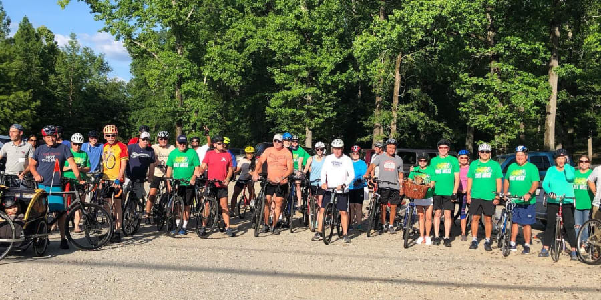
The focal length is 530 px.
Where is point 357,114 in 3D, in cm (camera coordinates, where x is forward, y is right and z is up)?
(4144, 449, 281)

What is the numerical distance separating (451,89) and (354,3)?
9464 millimetres

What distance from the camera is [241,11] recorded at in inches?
1665

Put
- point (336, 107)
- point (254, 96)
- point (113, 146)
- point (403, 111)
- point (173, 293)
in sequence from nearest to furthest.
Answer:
point (173, 293), point (113, 146), point (403, 111), point (336, 107), point (254, 96)

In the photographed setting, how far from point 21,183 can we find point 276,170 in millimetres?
5448

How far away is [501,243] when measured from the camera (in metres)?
9.72

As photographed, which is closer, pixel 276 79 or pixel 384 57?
pixel 384 57

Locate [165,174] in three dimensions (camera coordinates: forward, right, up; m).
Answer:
(11.04, -2.83, -0.51)

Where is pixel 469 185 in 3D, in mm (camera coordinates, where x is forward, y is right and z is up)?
(10078, 3224, -670)

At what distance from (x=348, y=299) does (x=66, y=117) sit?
54.3m

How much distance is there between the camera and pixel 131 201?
9875 mm

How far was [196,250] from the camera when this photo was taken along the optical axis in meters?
8.82

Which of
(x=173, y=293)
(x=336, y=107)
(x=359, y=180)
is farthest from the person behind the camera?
(x=336, y=107)

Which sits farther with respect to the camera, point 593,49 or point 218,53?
point 218,53

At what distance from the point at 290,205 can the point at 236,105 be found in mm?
35765

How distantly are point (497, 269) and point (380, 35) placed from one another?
20193mm

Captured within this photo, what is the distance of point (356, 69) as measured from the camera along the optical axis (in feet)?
120

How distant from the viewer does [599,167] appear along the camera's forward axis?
8562 millimetres

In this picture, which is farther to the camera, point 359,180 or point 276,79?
point 276,79

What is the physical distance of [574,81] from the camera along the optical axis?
110ft

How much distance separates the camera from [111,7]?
1438 inches

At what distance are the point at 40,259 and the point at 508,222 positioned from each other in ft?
25.4

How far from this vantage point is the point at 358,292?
646cm
